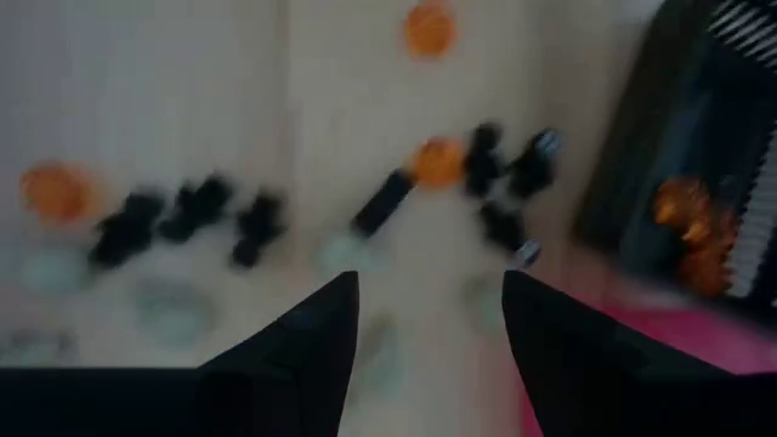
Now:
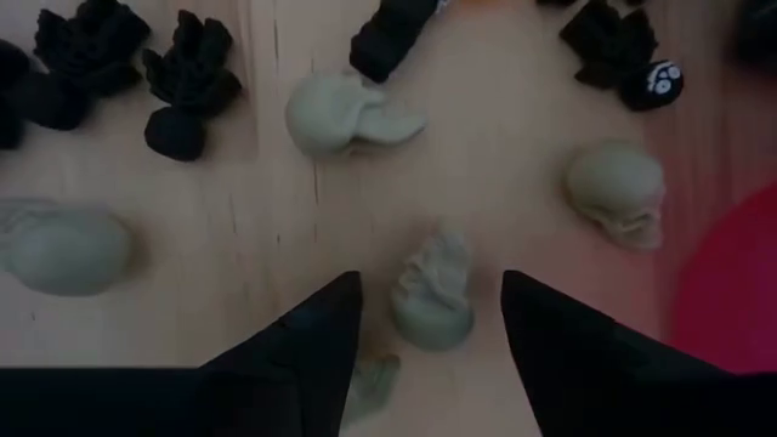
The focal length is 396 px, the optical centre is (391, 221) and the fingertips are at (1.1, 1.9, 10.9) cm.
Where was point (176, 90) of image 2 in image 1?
[250, 231]
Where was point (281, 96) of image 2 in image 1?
[308, 236]
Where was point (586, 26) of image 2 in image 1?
[489, 211]
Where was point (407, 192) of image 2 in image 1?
[374, 298]
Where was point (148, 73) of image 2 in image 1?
[236, 223]
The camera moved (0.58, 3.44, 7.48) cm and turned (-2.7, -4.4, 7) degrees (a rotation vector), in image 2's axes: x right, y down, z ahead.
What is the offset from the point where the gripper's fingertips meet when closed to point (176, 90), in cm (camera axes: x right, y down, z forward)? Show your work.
Same point in image 1: (250, 231)
Lens distortion: small
Without the rotation = (250, 231) rotated by (2.7, 4.4, -7) degrees = (285, 227)
Disparity in y = 227 − 90 = 137 px
Pixels from centre = 227 − 221 = 6 px
Depth = (focal length × move down − pixels from centre × move ahead) / disparity = (396 × 3.44 − 6 × 7.48) / 137 = (1362.24 − 44.88) / 137 = 1317.36 / 137 = 9.6 cm
Right of the camera = (x − centre x) × depth / focal length = (176 − 391) × 9.6 / 396 = -5.2 cm
Down from the camera = (y − centre y) × depth / focal length = (90 − 221) × 9.6 / 396 = -3.2 cm
From the fingertips = (right, down, depth) − fingertips = (-5.2, -3.2, 9.6) − (1.1, 1.9, 10.9) = (-6.3, -5.1, -1.3) cm
Between the fingers? no
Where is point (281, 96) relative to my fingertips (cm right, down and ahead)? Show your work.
Same point in image 1: (308, 236)
Lens distortion: small
Without the rotation = (308, 236) rotated by (2.7, 4.4, -7) degrees = (341, 225)
Disparity in y = 225 − 96 = 129 px
Pixels from centre = 225 − 221 = 4 px
Depth = (focal length × move down − pixels from centre × move ahead) / disparity = (396 × 3.44 − 4 × 7.48) / 129 = (1362.24 − 29.92) / 129 = 1332.32 / 129 = 10.3 cm
Right of the camera = (x − centre x) × depth / focal length = (281 − 391) × 10.3 / 396 = -2.9 cm
Down from the camera = (y − centre y) × depth / focal length = (96 − 221) × 10.3 / 396 = -3.3 cm
From the fingertips = (right, down, depth) − fingertips = (-2.9, -3.3, 10.3) − (1.1, 1.9, 10.9) = (-4.0, -5.2, -0.6) cm
Between the fingers? no
